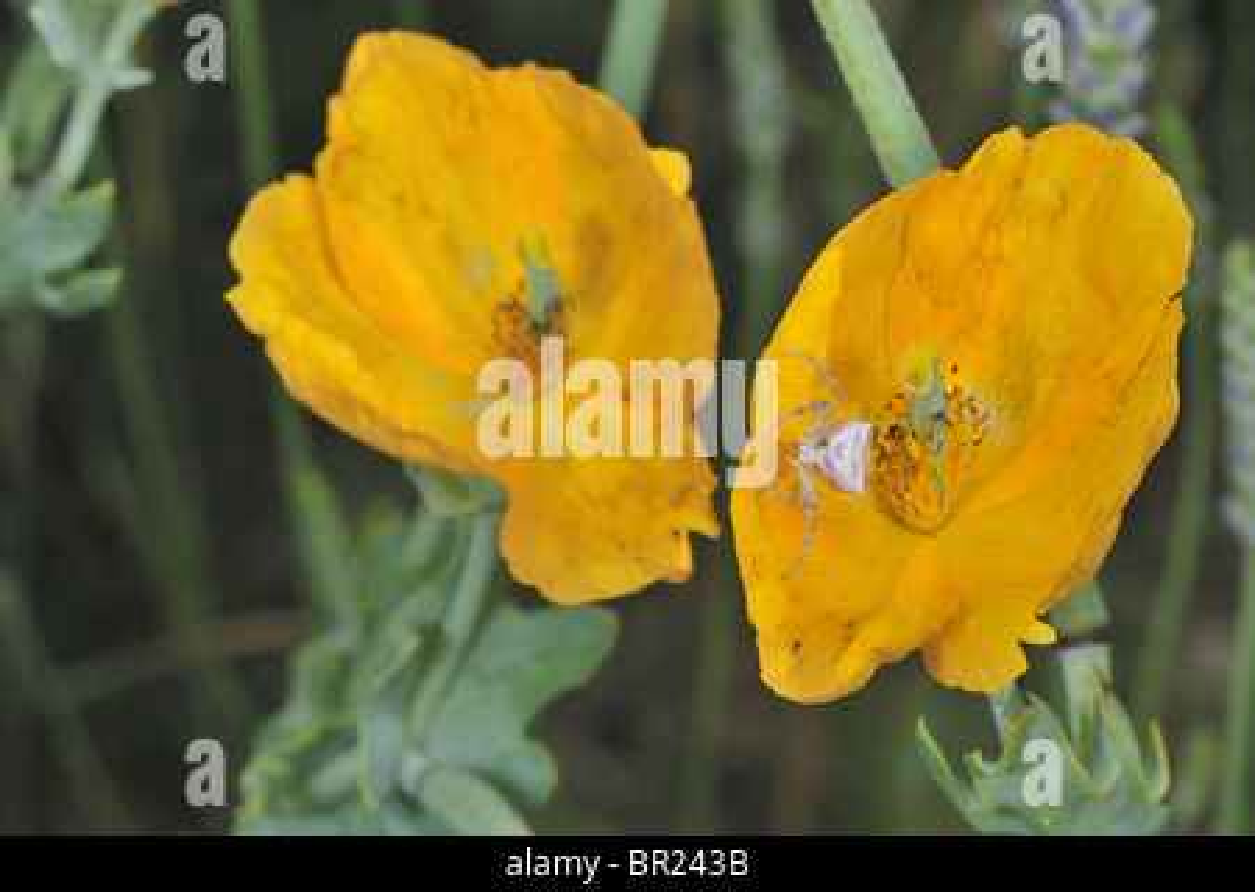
The white crab spider seen at column 824, row 455 or the yellow flower seen at column 988, row 422: which one's larger? The yellow flower is bigger.
Compute the depth of the white crab spider seen at column 824, row 455 in camera coordinates. Maybe 25.6 cm.
Where along the depth axis is the yellow flower seen at column 988, row 422, counting from the camera? Depth: 28.3 cm.
